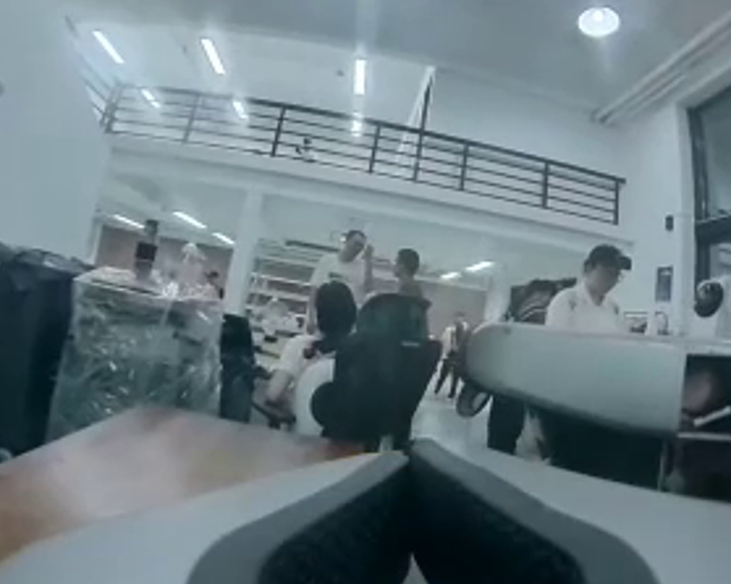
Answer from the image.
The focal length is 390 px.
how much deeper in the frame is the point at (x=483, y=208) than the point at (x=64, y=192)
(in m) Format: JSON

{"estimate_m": 2.3}

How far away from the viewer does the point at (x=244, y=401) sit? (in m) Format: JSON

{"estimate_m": 2.3}

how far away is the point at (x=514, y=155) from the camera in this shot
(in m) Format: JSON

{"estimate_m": 5.1}

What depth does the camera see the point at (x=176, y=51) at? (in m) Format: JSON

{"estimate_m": 6.0}

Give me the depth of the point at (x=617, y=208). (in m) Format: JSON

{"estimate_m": 5.1}

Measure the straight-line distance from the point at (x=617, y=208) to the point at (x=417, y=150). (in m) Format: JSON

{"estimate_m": 3.1}

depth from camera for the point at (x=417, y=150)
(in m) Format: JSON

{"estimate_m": 5.1}

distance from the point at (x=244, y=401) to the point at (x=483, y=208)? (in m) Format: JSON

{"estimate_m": 3.6}

